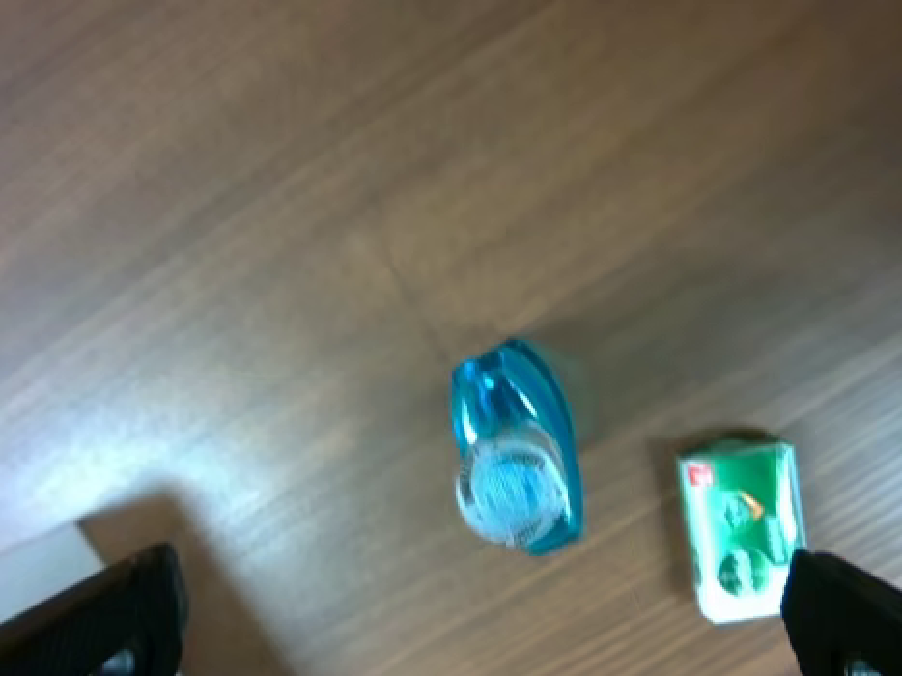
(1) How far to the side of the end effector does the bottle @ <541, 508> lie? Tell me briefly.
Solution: Measured sideways from the fingers, the position of the bottle @ <541, 508> is 1.4cm right.
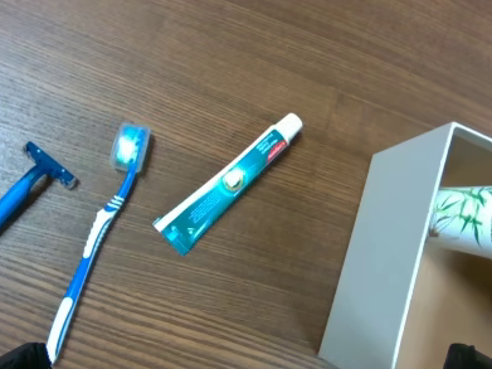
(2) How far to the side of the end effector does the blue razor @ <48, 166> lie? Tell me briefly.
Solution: Measured sideways from the fingers, the position of the blue razor @ <48, 166> is 14.3cm left.
